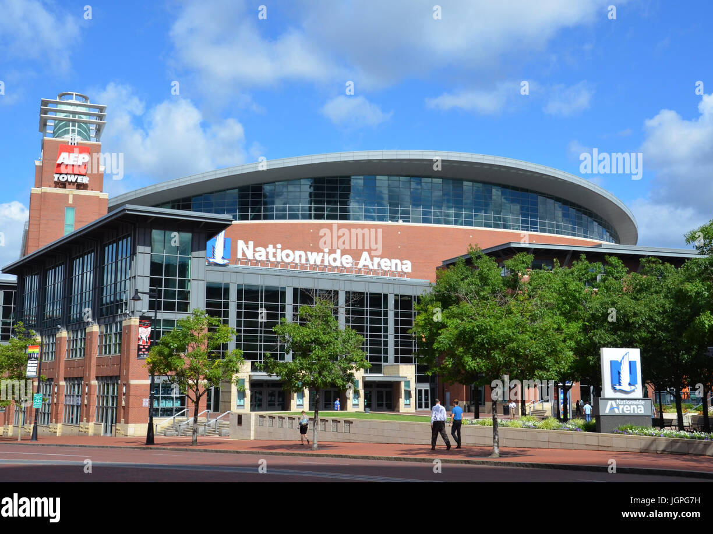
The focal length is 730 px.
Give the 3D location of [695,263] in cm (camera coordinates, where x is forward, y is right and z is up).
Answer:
(2627, 1214, 12)

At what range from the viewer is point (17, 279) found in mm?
72795

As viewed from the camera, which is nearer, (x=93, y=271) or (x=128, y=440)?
(x=128, y=440)

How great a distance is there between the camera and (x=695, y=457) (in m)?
23.6

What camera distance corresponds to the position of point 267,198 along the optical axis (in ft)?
256

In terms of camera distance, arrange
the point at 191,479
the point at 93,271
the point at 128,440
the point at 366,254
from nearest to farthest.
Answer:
the point at 191,479
the point at 128,440
the point at 93,271
the point at 366,254

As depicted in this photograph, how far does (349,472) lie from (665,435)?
12.4 metres

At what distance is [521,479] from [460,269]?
33.3 m

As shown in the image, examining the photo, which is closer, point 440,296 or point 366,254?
point 440,296

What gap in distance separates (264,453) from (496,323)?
11.3 meters

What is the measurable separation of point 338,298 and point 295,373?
99.7ft

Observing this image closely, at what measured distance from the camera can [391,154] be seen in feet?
247

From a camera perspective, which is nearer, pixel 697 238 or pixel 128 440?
pixel 697 238

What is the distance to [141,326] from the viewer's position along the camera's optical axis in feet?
152

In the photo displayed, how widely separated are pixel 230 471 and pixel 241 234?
5544 cm

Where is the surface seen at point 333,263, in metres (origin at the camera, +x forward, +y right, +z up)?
(70.61, -2.22, 0.31)

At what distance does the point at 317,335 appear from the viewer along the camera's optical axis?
107 ft

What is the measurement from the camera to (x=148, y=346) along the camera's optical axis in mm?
45772

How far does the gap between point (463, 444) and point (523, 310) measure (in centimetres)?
628

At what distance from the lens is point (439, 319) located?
4398 centimetres

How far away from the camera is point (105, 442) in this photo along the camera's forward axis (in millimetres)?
41014

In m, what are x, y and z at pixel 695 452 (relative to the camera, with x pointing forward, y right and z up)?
(24.12, 11.13, -6.10)

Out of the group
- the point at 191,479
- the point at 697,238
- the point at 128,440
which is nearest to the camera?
the point at 191,479
